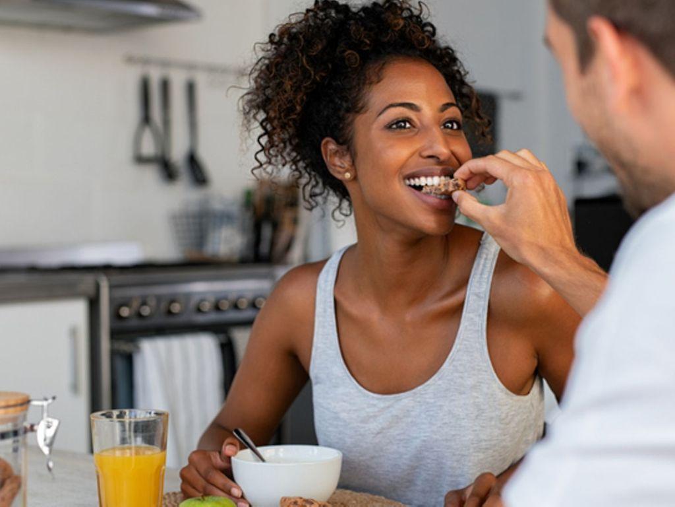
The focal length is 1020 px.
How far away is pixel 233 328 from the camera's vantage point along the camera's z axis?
346cm

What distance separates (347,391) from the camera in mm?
1682

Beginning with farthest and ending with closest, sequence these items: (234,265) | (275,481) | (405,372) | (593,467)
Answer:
(234,265)
(405,372)
(275,481)
(593,467)

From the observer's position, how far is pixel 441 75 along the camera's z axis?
1727 millimetres

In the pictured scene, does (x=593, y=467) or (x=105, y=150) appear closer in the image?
(x=593, y=467)

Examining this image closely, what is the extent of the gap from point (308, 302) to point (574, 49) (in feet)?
3.53

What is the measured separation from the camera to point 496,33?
493cm

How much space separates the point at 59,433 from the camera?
9.85 feet

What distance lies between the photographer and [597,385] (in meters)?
0.64

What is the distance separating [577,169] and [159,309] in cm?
262

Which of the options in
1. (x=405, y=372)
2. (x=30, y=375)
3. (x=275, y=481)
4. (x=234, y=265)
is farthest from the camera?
(x=234, y=265)

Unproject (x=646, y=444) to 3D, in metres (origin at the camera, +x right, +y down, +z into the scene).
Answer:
(0.19, 0.12, 0.64)

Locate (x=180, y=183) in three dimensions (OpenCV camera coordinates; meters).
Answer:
(-0.62, -0.28, 4.02)

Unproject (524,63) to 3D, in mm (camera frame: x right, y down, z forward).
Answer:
(936, -949, 5109)

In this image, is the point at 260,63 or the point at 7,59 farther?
the point at 7,59

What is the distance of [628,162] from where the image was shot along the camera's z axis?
757mm

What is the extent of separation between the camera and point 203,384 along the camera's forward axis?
3.25m

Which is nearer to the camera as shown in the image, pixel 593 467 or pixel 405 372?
pixel 593 467

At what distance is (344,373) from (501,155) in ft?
1.55

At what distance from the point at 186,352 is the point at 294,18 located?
1.60m

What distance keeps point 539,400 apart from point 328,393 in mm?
347

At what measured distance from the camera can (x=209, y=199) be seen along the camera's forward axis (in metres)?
4.06

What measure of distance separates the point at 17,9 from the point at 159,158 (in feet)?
2.67
